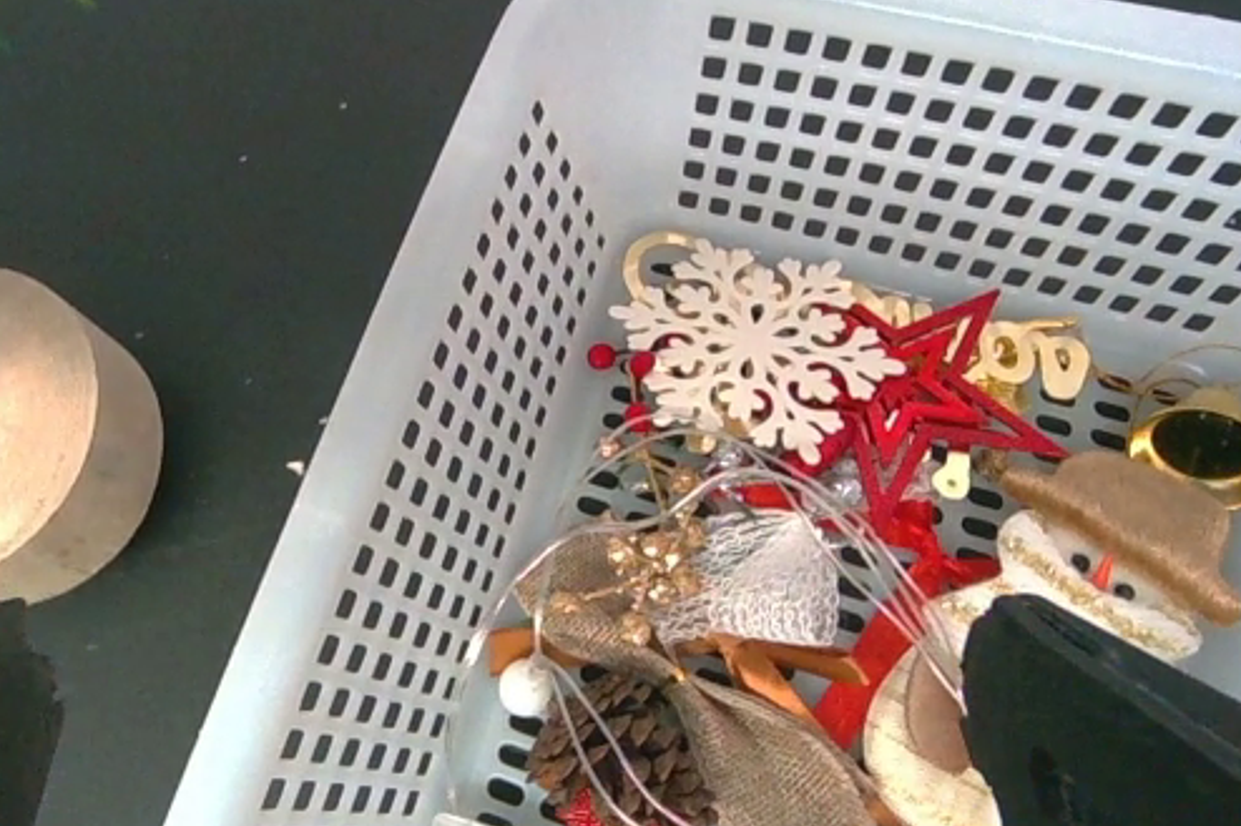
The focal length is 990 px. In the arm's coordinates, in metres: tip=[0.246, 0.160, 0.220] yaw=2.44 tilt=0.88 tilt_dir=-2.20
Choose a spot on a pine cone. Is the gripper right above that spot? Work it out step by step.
Pine cone: pixel (616, 721)
Spot straight below the gripper: (569, 712)
Offset right in the image: about 0.012 m
Offset up in the image: about -0.003 m
Image right, in the arm's axes = (cos(yaw), sin(yaw)) = (cos(2.44), sin(2.44)) = (-0.764, 0.645)
Image up, in the arm's axes = (-sin(yaw), cos(yaw)) = (-0.645, -0.764)
Move = offset right * image right + offset up * image up = 0.012 * (-0.764, 0.645) + (-0.003) * (-0.645, -0.764) = (-0.007, 0.010) m
New position = tip + move = (0.246, 0.160) + (-0.007, 0.010) = (0.239, 0.170) m
Length of the move = sqrt((-0.007)^2 + 0.010^2) = 0.012 m
Lined up (within 0.02 m)? 0.012 < 0.02, so yes
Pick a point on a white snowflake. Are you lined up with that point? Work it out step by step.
White snowflake: pixel (762, 345)
Spot straight below the gripper: (569, 712)
Offset right in the image: about 0.062 m
Offset up in the image: about 0.105 m
Image right, in the arm's axes = (cos(yaw), sin(yaw)) = (cos(2.44), sin(2.44)) = (-0.764, 0.645)
Image up, in the arm's axes = (-sin(yaw), cos(yaw)) = (-0.645, -0.764)
Move = offset right * image right + offset up * image up = 0.062 * (-0.764, 0.645) + 0.105 * (-0.645, -0.764) = (-0.115, -0.040) m
New position = tip + move = (0.246, 0.160) + (-0.115, -0.040) = (0.131, 0.120) m
Length of the move = sqrt((-0.115)^2 + (-0.040)^2) = 0.122 m
Lined up (within 0.02 m)? 0.122 >= 0.02, so no
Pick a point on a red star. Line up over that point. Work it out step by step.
Red star: pixel (918, 395)
Spot straight below the gripper: (569, 712)
Offset right in the image: about 0.106 m
Offset up in the image: about 0.087 m
Image right, in the arm's axes = (cos(yaw), sin(yaw)) = (cos(2.44), sin(2.44)) = (-0.764, 0.645)
Image up, in the arm's axes = (-sin(yaw), cos(yaw)) = (-0.645, -0.764)
Move = offset right * image right + offset up * image up = 0.106 * (-0.764, 0.645) + 0.087 * (-0.645, -0.764) = (-0.137, 0.002) m
New position = tip + move = (0.246, 0.160) + (-0.137, 0.002) = (0.109, 0.162) m
Length of the move = sqrt((-0.137)^2 + 0.002^2) = 0.137 m
Lined up already (within 0.02 m)? 0.137 >= 0.02, so no
